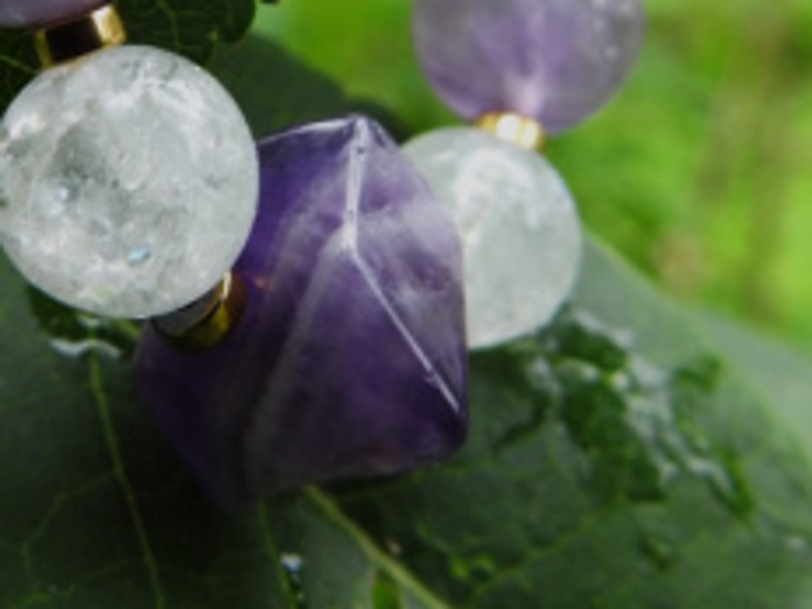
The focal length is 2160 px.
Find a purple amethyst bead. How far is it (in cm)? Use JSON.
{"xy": [323, 330], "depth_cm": 7.1}
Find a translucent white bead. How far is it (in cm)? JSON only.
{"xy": [124, 183], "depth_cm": 6.8}
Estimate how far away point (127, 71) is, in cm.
6.9
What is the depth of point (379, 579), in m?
0.08
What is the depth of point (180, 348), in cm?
7.3
